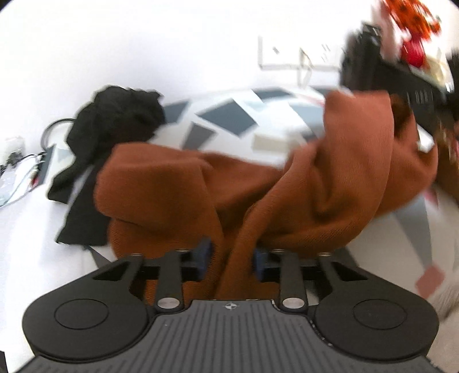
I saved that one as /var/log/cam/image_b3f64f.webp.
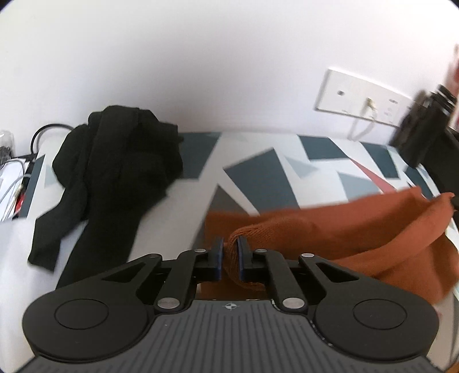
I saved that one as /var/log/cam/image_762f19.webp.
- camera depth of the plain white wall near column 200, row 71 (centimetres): 31.4
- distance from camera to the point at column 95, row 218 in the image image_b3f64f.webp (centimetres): 24.2
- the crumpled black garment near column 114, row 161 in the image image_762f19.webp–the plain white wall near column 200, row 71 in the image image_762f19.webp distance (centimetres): 20.2
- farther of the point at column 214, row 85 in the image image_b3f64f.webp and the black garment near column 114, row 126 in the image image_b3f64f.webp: point at column 214, row 85 in the image image_b3f64f.webp
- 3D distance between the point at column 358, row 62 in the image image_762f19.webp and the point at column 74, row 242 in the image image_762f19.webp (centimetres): 57.6
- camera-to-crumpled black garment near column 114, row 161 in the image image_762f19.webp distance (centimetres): 23.6
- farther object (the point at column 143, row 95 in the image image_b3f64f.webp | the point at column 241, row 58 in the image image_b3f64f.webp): point at column 241, row 58 in the image image_b3f64f.webp
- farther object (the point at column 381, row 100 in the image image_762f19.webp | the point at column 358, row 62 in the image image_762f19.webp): point at column 381, row 100 in the image image_762f19.webp
